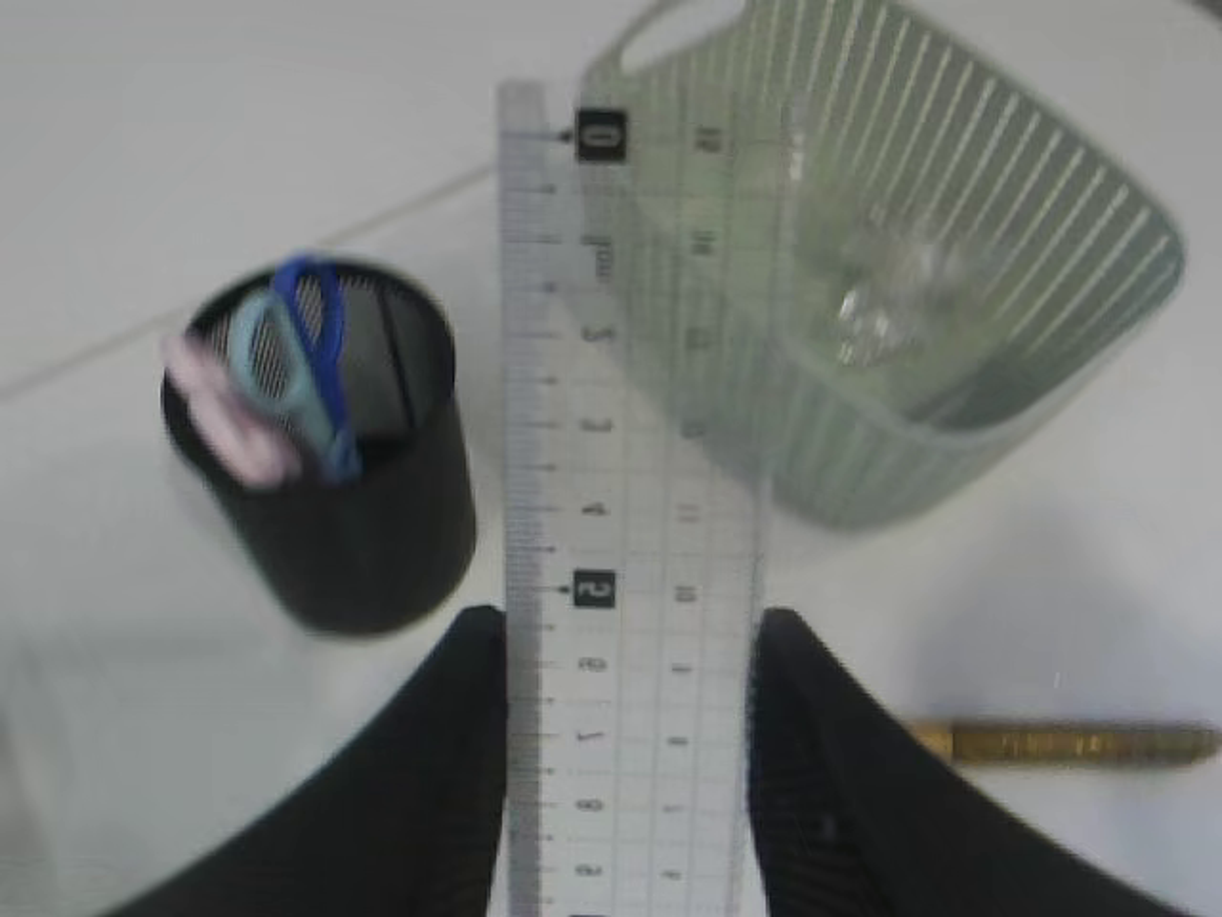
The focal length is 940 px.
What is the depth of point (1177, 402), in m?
0.406
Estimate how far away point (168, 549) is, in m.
0.353
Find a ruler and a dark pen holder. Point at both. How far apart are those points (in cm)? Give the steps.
Ruler: pixel (634, 524), depth ~ 11.3 cm
Dark pen holder: pixel (363, 554), depth ~ 29.0 cm
Offset across the image ~ 8.5 cm
Depth offset = 29.0 - 11.3 = 17.7 cm
Straight-line distance = sqrt(offset across the image**2 + depth offset**2) = sqrt(8.5**2 + 17.7**2) = 19.6 cm
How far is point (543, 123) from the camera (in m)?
0.097
